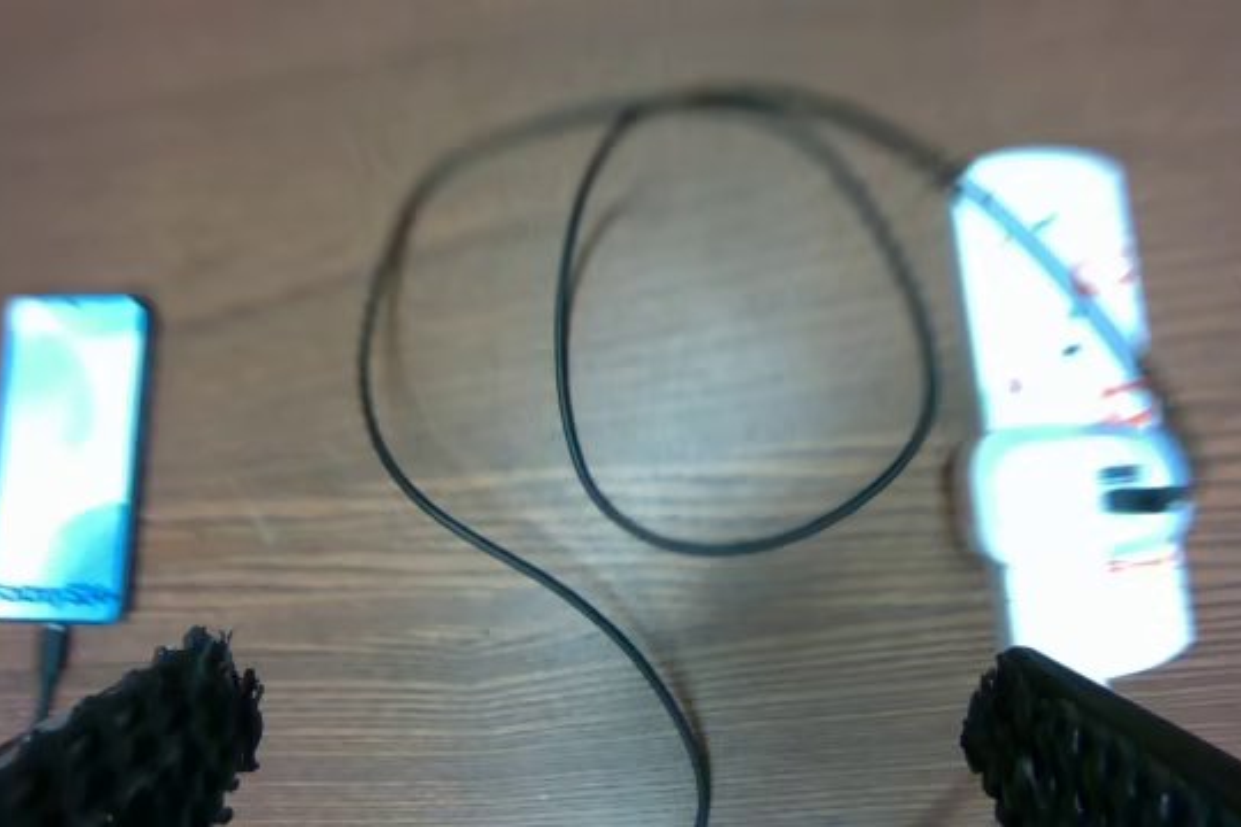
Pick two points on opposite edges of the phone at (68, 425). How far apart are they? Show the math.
Actual size ≈ 16.2 cm
Endpoints: (51, 621), (80, 294)
Apparent size = √((80 − 51)² + (621 − 294)²) = 328 px
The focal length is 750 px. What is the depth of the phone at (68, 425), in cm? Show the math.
Depth = focal length × actual size / apparent size = 750 × 16.2 / 328 = 37.0 cm
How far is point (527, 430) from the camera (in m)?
0.343
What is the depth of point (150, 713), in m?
0.074
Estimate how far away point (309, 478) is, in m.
0.355
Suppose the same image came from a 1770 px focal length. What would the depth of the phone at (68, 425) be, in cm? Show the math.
Depth = focal length × actual size / apparent size = 1770 × 16.2 / 328 = 87.4 cm
